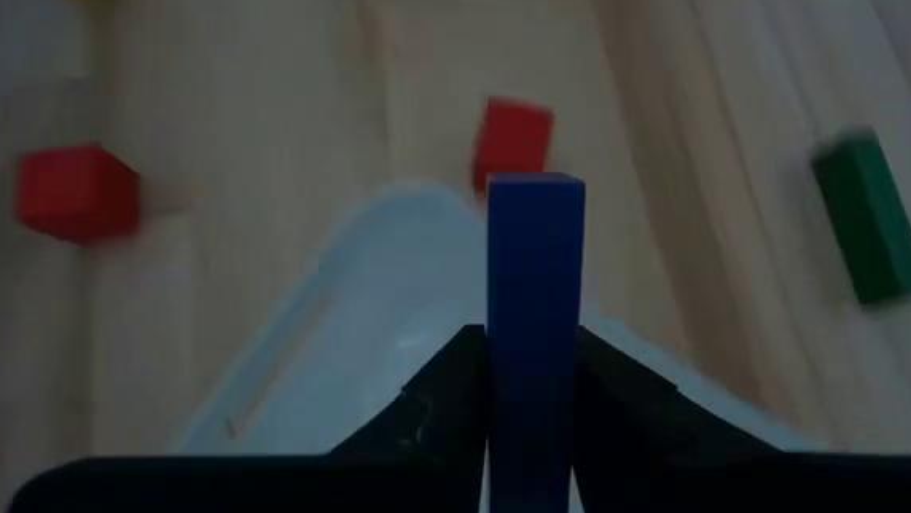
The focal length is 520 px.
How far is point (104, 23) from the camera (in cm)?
24.8
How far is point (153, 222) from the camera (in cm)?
22.4
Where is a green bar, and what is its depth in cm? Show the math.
Pixel: (870, 220)
Edge pixels: (840, 136), (898, 302)
Span in the image = √((898 - 840)² + (302 - 136)²) = 176 px
True span ≈ 7.2 cm
Depth = focal length × true span / span in the image = 520 × 7.2 / 176 = 21.3 cm
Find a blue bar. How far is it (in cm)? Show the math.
Pixel: (531, 313)
Edge pixels: (490, 356), (575, 357)
Span in the image = √((575 - 490)² + (357 - 356)²) = 85 px
True span ≈ 1.3 cm
Depth = focal length × true span / span in the image = 520 × 1.3 / 85 = 8.0 cm
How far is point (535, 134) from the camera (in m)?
0.21
